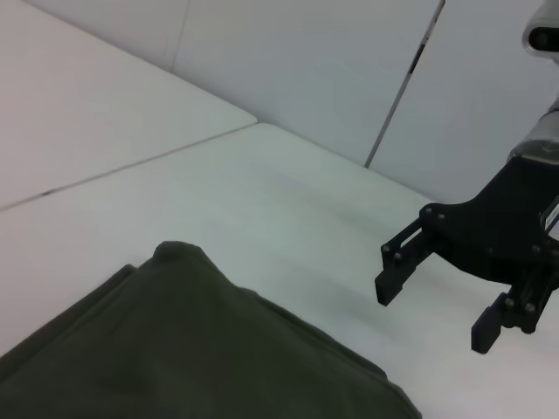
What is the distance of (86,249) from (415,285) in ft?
1.10

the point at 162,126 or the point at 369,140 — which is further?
the point at 369,140

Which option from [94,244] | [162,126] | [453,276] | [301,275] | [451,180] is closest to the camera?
[94,244]

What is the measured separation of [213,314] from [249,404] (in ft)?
0.28

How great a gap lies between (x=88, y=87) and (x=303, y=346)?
0.51 metres

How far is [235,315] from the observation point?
41.7 centimetres

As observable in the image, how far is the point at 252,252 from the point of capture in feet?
1.68

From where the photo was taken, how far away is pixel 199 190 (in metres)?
0.59

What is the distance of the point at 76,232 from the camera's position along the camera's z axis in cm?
44.4

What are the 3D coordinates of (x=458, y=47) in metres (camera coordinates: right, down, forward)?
(0.259, -0.233, 0.754)

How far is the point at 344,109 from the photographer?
845mm

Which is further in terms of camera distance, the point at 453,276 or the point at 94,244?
the point at 453,276

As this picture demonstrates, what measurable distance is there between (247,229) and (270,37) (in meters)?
0.43

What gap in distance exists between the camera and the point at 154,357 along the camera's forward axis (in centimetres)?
35.3

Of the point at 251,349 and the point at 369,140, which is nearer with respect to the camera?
the point at 251,349

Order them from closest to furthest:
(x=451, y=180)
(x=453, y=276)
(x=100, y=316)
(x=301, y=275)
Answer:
(x=100, y=316)
(x=301, y=275)
(x=453, y=276)
(x=451, y=180)

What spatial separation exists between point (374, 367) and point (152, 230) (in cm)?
22.6

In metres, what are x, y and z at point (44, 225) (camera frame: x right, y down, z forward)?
(-0.187, 0.010, 0.438)

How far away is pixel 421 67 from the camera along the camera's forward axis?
0.78 m

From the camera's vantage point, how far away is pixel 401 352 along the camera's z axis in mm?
453

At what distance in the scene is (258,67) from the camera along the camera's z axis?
0.88 metres

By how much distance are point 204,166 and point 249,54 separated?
1.008 feet

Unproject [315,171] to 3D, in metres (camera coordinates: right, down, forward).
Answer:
(0.061, -0.060, 0.768)
